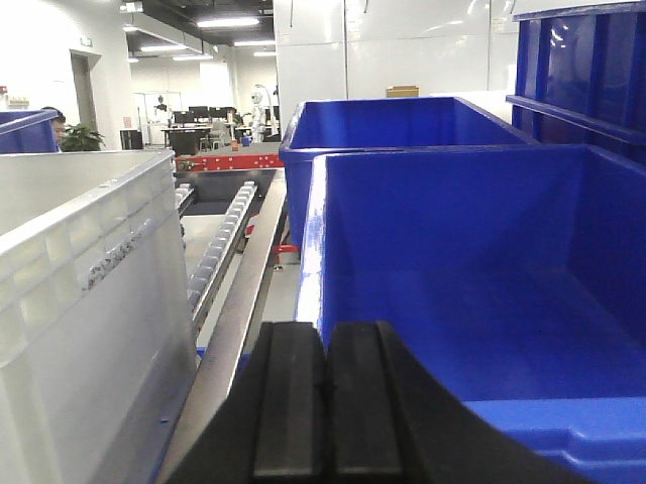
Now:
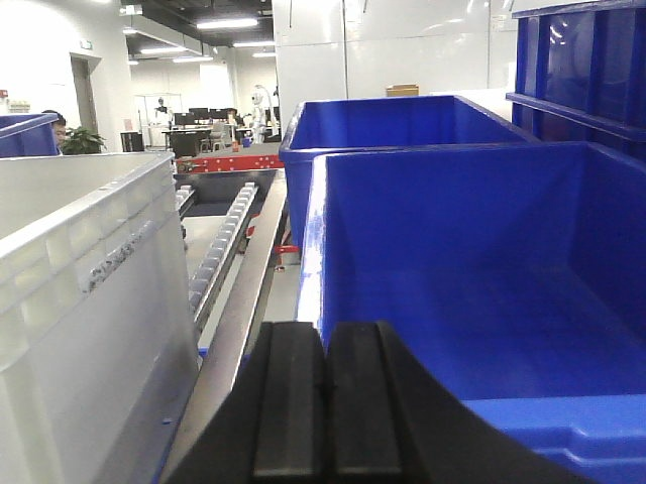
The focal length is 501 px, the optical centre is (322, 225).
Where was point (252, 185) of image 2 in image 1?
[252, 184]
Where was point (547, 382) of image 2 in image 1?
[545, 384]
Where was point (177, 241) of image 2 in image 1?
[176, 239]
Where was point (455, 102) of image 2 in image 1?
[455, 103]
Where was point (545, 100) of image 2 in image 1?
[545, 102]
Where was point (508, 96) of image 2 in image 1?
[508, 98]
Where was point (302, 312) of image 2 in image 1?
[301, 311]
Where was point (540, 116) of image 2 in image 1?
[540, 118]
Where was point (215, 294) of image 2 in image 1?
[213, 293]
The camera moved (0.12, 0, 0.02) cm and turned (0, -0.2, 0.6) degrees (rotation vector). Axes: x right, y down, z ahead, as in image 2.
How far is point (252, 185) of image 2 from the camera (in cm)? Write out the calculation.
Match in image 1: (252, 184)
Lens distortion: small
Corrected for the turn = (252, 184) rotated by (0, 0.2, -0.6) degrees = (253, 185)
Shift in x = 253 − 252 = 1 px, too small to triangulate
Depth by eye ≈ 115.3 cm
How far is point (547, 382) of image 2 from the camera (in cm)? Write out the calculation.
Match in image 1: (545, 384)
Lens distortion: small
Corrected for the turn = (545, 384) rotated by (0, 0.2, -0.6) degrees = (549, 382)
Shift in x = 549 − 547 = 2 px, too small to triangulate
Depth by eye ≈ 45.7 cm
